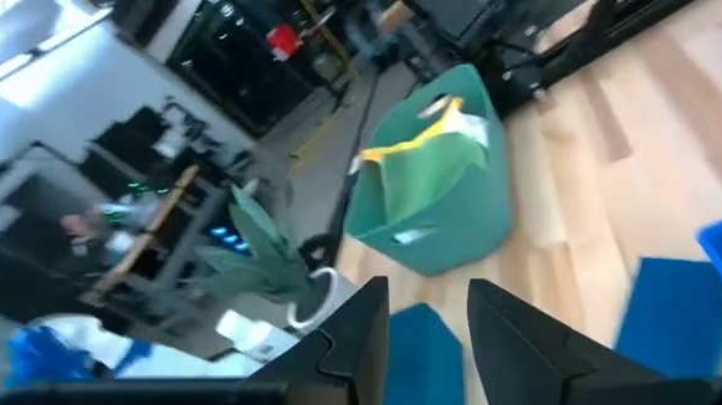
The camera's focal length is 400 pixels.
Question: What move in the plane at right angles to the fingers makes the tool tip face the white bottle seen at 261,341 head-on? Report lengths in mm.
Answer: left: 151 mm; down: 200 mm

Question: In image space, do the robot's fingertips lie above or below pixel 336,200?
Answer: below

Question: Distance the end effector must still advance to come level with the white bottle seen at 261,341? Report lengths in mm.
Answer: 258 mm

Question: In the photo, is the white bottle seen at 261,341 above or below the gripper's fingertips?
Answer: below

